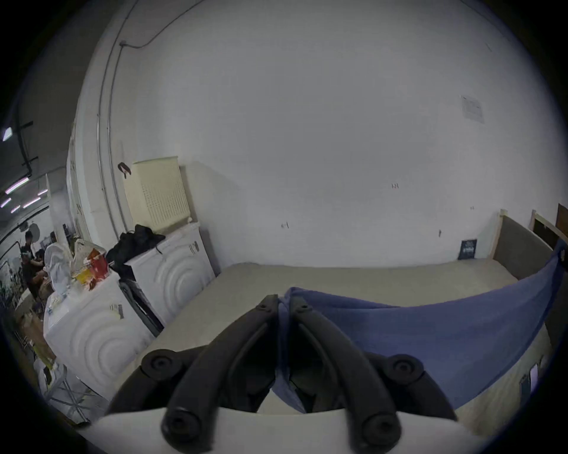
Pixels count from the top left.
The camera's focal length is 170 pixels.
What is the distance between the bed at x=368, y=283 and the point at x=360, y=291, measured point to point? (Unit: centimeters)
Looks like 8.1 centimetres.

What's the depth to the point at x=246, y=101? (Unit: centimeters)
77.8 centimetres or so.

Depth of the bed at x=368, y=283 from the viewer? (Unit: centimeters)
The camera is 77.1 centimetres from the bed at x=368, y=283.

